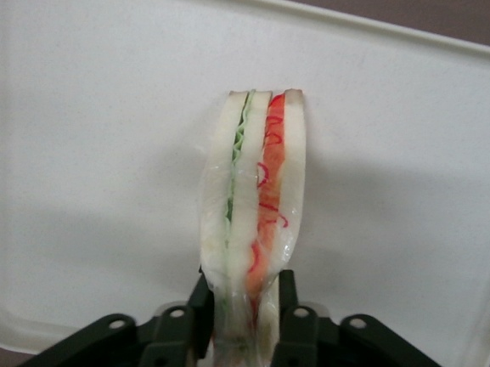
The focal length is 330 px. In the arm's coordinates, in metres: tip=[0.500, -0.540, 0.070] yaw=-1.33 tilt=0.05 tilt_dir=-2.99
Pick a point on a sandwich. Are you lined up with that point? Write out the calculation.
Sandwich: pixel (251, 196)
Going straight down, the gripper lands at: (249, 286)
Offset right in the picture ≈ 0.004 m
Offset up in the picture ≈ 0.049 m
Picture right, in the arm's axes = (cos(yaw), sin(yaw)) = (cos(-1.33), sin(-1.33)) = (0.238, -0.971)
Picture up, in the arm's axes = (-sin(yaw), cos(yaw)) = (0.971, 0.238)
Move = offset right × picture right + offset up × picture up = 0.004 × (0.238, -0.971) + 0.049 × (0.971, 0.238) = (0.049, 0.008) m
Goal = tip + move = (0.500, -0.540) + (0.049, 0.008) = (0.549, -0.532) m
Length of the move = √(0.049² + 0.008²) = 0.050 m
Lined up (within 0.02 m)? 0.050 ≥ 0.02, so no
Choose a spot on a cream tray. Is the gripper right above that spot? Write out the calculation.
Cream tray: pixel (103, 126)
Going straight down, the gripper lands at: (249, 286)
Offset right in the picture ≈ -0.096 m
Offset up in the picture ≈ 0.077 m
Picture right, in the arm's axes = (cos(yaw), sin(yaw)) = (cos(-1.33), sin(-1.33)) = (0.238, -0.971)
Picture up, in the arm's axes = (-sin(yaw), cos(yaw)) = (0.971, 0.238)
Move = offset right × picture right + offset up × picture up = -0.096 × (0.238, -0.971) + 0.077 × (0.971, 0.238) = (0.052, 0.112) m
Goal = tip + move = (0.500, -0.540) + (0.052, 0.112) = (0.552, -0.428) m
Length of the move = √(0.052² + 0.112²) = 0.123 m
Lined up (within 0.02 m)? 0.123 ≥ 0.02, so no
